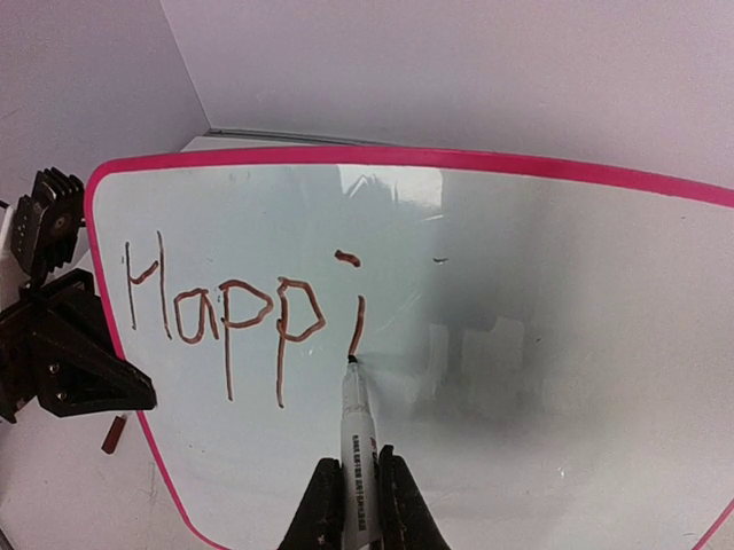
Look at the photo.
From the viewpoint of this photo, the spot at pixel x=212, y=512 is 22.1 cm away.
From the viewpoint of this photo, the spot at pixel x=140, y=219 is 15.2 cm away.
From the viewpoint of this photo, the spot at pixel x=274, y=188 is 13.2 cm away.
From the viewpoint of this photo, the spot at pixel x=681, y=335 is 10.8 cm away.
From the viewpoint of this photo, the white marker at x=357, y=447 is 9.5 cm away.
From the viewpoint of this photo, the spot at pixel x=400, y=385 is 14.5 cm away.
